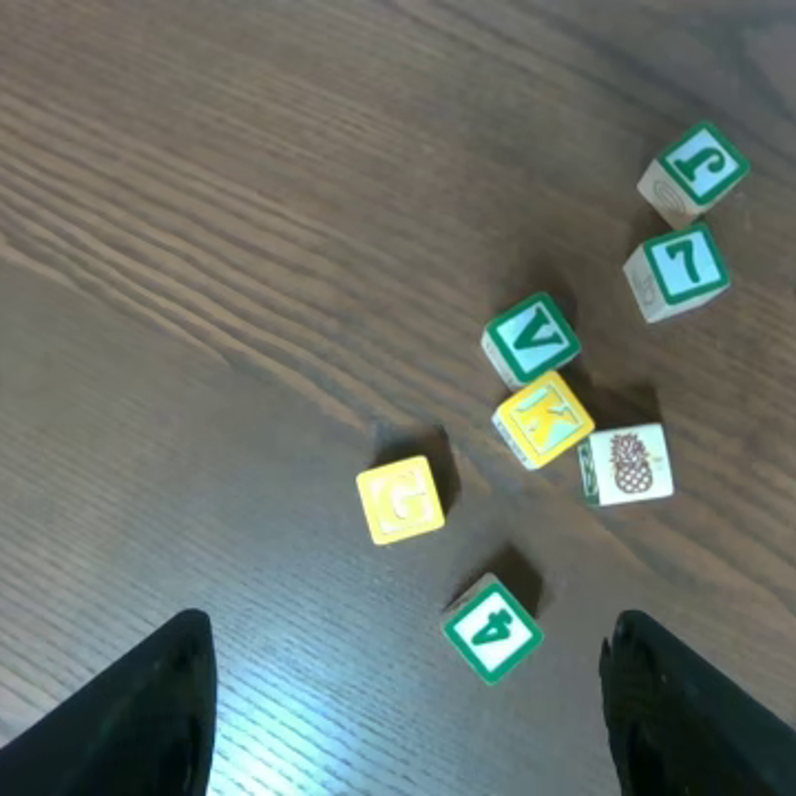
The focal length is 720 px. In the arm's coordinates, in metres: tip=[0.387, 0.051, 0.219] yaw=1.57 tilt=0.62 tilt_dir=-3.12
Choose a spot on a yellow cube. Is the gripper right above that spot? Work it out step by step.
Yellow cube: pixel (399, 498)
Spot straight below the gripper: (409, 556)
Gap right in the picture: about -0.004 m
Gap up in the picture: about 0.025 m
Picture right, in the arm's axes = (cos(yaw), sin(yaw)) = (cos(1.57), sin(1.57)) = (0.001, 1.000)
Picture up, in the arm's axes = (-sin(yaw), cos(yaw)) = (-1.000, 0.001)
Move = gap right * picture right + gap up * picture up = -0.004 * (0.001, 1.000) + 0.025 * (-1.000, 0.001) = (-0.025, -0.004) m
New position = tip + move = (0.387, 0.051) + (-0.025, -0.004) = (0.362, 0.047) m
Distance to move = sqrt((-0.025)^2 + (-0.004)^2) = 0.025 m
Lined up (within 0.02 m)? 0.025 >= 0.02, so no
